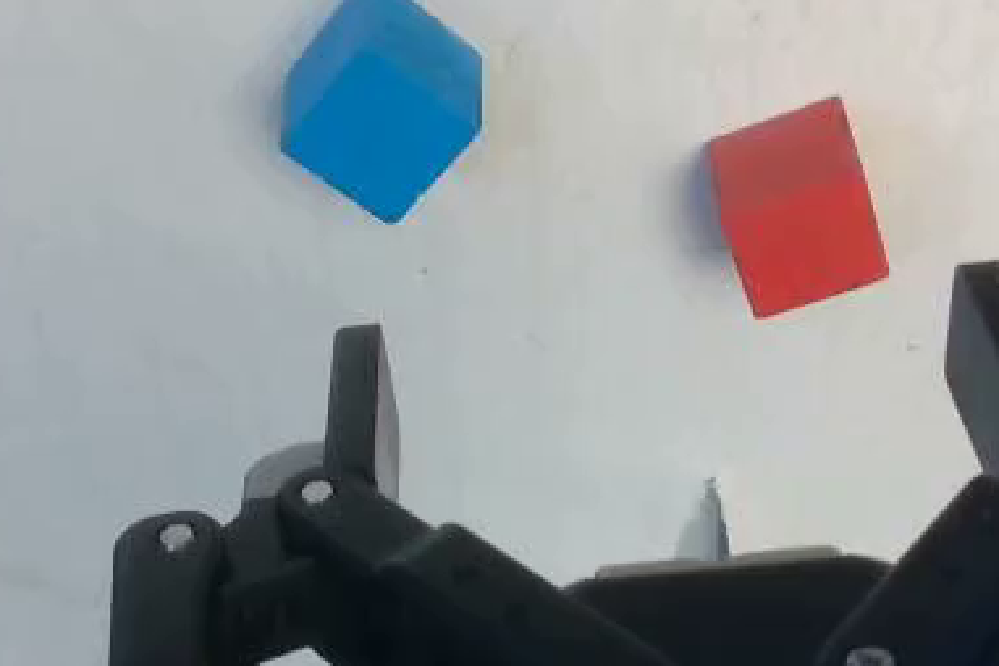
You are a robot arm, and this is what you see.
Measured across, the red cube seen at x=795, y=208 comes to 5.0 cm.
The blue cube seen at x=384, y=95 appears at a camera distance of 51.5 cm.
